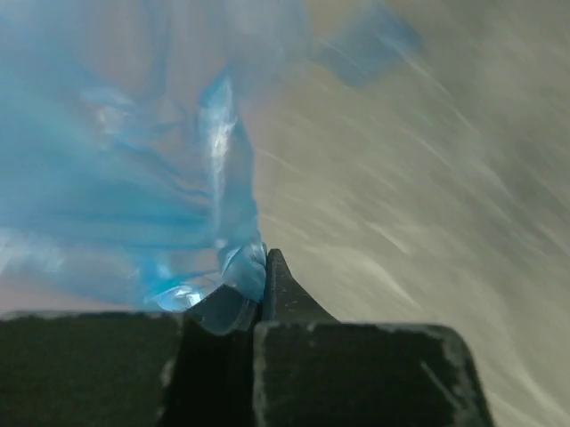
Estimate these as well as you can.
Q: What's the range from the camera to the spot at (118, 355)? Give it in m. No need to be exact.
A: Depth: 0.03 m.
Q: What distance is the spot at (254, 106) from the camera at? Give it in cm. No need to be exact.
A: Somewhere near 53 cm.
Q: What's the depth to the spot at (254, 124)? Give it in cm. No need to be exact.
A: That's 53 cm.
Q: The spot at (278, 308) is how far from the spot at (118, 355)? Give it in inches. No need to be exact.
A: The distance is about 2 in.
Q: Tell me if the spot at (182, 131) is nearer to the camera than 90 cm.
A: yes
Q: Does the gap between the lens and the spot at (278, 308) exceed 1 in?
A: yes
